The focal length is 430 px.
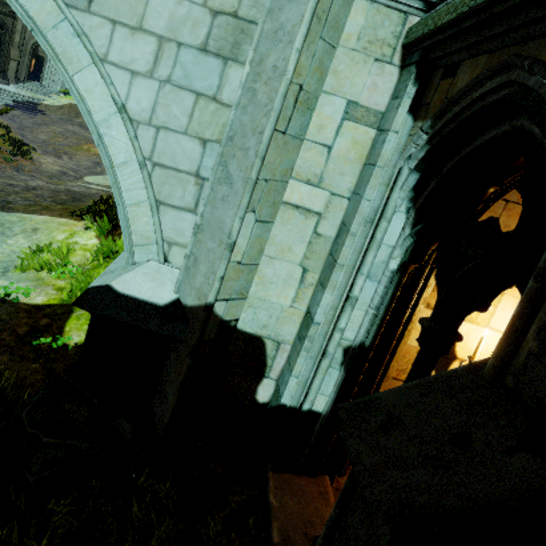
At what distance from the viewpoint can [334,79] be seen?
4.17 m

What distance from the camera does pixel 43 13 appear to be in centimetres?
394

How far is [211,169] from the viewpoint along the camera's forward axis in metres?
4.62

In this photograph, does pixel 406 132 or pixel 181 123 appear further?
pixel 181 123

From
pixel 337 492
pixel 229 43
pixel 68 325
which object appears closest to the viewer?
pixel 229 43

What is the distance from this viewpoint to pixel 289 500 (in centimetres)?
438

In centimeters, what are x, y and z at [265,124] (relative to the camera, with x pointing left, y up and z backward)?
(7, 140, -388)

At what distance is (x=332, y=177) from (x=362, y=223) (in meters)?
0.63

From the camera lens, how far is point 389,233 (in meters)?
4.14

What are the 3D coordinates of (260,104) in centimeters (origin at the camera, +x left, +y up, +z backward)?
(12, 161, -391)

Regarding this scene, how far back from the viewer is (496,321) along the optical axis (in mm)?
5151

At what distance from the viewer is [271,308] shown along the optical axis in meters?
4.92

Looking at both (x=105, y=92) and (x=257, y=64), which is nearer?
(x=257, y=64)

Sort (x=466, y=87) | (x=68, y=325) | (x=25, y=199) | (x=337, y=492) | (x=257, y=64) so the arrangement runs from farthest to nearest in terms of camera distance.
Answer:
(x=25, y=199)
(x=68, y=325)
(x=337, y=492)
(x=257, y=64)
(x=466, y=87)

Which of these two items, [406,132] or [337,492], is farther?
[337,492]

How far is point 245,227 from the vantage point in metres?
4.29

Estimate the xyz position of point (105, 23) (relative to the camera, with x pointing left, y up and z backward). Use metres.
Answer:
(1.75, 2.63, -4.04)

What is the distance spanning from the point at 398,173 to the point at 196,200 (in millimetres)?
2141

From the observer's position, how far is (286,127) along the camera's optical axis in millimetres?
4068

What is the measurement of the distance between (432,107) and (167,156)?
8.76ft

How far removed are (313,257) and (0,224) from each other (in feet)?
25.7

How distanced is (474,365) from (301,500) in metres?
3.20

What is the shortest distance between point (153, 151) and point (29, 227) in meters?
6.28
